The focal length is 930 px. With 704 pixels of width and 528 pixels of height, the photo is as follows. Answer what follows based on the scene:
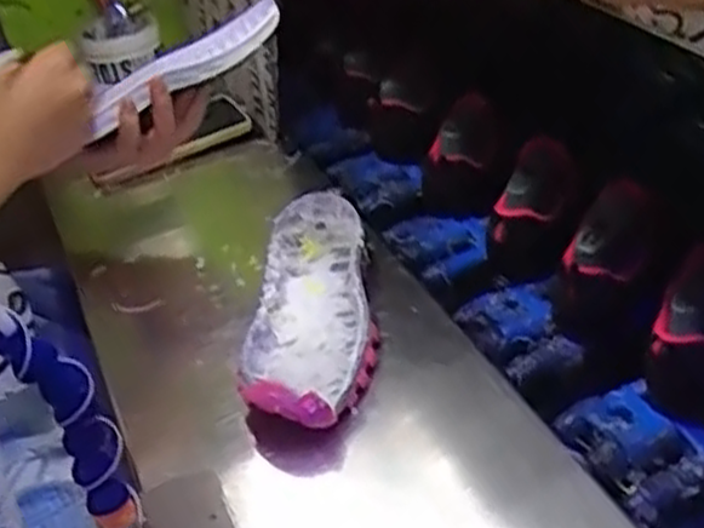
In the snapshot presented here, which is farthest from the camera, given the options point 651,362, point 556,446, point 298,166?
point 298,166

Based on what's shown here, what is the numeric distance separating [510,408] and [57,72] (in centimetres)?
40.4

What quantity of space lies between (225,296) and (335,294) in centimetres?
11.9

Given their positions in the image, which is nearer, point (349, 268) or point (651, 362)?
point (651, 362)

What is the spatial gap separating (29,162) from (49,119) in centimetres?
3.8

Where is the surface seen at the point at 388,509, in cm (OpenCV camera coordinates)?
(2.4, 15.9, 60.3)

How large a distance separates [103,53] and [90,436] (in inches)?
29.38

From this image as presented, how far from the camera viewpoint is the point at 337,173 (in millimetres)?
1019

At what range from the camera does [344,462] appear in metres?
0.625

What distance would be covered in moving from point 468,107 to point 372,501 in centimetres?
42.3

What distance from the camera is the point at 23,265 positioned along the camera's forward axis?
41.16 inches

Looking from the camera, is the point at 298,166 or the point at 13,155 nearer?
the point at 13,155

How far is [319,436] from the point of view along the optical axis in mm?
619

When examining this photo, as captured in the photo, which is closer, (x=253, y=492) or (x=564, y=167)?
(x=253, y=492)

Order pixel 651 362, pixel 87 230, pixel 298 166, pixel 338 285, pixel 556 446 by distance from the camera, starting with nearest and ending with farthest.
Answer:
pixel 556 446, pixel 651 362, pixel 338 285, pixel 298 166, pixel 87 230

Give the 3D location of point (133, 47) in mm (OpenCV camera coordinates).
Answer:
(-261, -259, 1126)

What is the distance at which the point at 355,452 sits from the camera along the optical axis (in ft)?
2.048

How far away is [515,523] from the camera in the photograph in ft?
1.769

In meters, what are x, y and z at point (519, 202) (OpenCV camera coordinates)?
(0.135, -0.049, 0.748)

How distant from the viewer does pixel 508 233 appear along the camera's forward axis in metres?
0.754

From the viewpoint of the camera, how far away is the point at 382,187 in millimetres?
960

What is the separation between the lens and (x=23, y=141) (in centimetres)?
67.1

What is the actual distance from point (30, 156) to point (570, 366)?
16.99 inches
